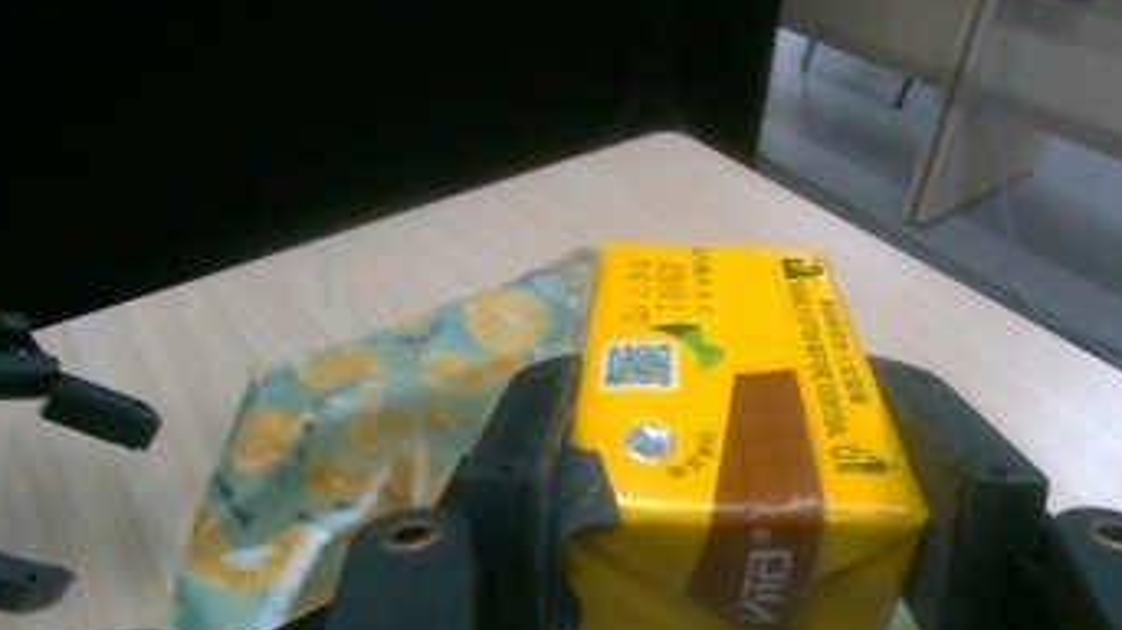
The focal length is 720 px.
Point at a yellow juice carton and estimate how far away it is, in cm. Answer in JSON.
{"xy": [729, 461], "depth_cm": 7.9}
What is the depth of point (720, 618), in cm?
8.1
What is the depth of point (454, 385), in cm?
30.1
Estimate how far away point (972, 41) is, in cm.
151.7
